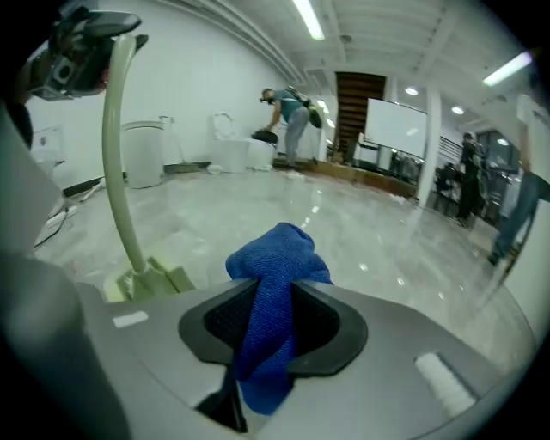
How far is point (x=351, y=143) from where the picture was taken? I'd say 142.4 in.
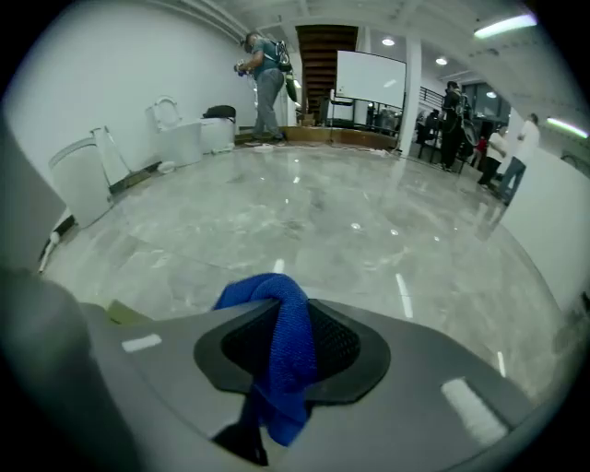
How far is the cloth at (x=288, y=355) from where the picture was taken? I'd say 3.1 in.
